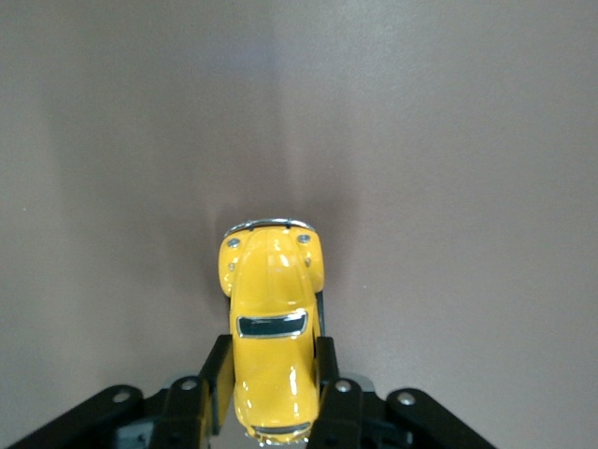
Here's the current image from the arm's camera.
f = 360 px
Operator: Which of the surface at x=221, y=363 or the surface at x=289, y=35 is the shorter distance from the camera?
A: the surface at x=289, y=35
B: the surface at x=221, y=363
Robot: B
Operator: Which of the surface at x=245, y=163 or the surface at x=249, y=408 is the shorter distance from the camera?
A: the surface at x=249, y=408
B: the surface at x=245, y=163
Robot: A
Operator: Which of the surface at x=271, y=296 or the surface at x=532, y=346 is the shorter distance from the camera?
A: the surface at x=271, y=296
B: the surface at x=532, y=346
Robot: A
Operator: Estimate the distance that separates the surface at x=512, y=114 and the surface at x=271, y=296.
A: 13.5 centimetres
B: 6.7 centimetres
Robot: A
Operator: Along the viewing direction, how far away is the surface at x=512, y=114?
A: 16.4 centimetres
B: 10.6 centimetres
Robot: A
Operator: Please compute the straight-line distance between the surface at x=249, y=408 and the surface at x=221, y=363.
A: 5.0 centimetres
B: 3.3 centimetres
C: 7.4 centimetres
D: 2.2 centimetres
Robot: D
